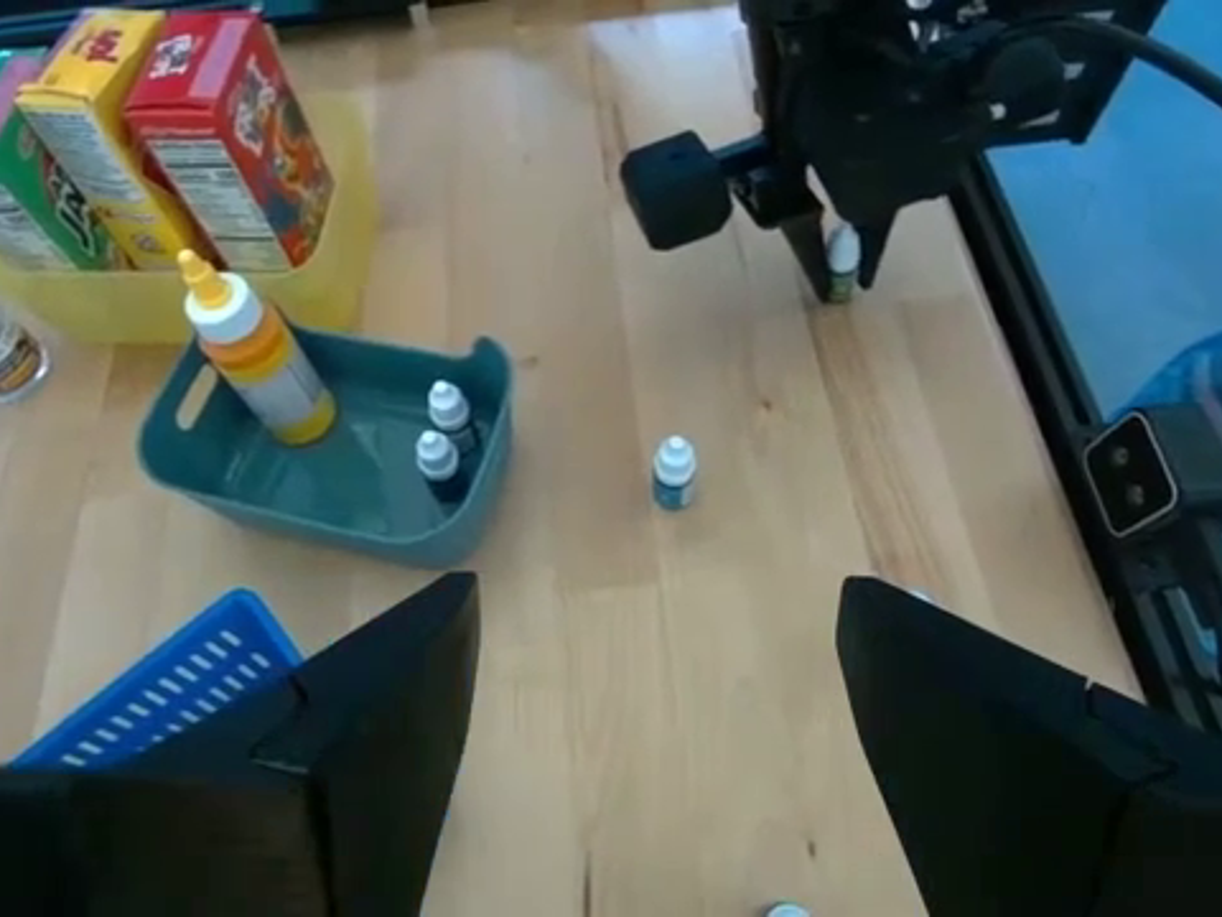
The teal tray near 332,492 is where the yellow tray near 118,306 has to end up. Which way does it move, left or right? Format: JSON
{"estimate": "right"}
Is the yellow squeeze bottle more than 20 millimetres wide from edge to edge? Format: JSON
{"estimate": true}
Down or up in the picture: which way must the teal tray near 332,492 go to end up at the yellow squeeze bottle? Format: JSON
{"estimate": "up"}
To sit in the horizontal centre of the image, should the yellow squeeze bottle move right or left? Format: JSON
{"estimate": "right"}
